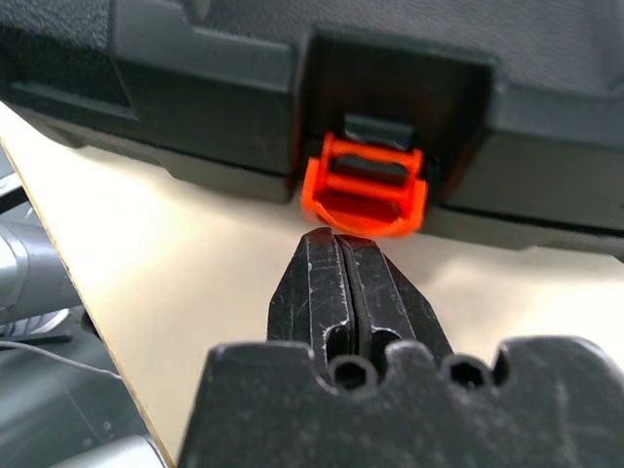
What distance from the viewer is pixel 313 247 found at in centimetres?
8.7

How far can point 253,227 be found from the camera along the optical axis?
0.115 meters

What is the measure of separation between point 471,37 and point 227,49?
0.044m

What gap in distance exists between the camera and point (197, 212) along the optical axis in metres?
0.114

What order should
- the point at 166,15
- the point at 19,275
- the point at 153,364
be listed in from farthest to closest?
the point at 19,275
the point at 153,364
the point at 166,15

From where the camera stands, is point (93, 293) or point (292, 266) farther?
point (93, 293)

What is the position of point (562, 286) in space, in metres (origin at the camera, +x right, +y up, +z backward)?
(0.077, -0.016, -0.116)

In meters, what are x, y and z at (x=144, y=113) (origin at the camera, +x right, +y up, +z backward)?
(-0.034, 0.025, -0.081)

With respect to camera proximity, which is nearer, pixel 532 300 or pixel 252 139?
pixel 252 139

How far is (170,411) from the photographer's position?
0.327ft

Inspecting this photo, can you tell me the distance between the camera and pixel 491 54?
0.226 ft

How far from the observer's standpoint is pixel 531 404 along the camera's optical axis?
1.82 inches

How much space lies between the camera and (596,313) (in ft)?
0.377

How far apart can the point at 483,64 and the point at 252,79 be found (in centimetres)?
4.1

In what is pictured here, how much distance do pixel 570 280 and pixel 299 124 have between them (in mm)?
98

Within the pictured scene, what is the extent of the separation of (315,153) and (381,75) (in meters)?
0.025

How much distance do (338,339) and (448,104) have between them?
0.050m

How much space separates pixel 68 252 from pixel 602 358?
126 mm

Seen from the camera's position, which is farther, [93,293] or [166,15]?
[93,293]

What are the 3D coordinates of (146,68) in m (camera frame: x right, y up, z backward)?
(-0.029, 0.029, -0.069)

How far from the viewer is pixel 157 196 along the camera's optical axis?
0.114m

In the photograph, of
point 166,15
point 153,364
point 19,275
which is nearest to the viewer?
point 166,15

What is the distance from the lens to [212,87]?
69 mm
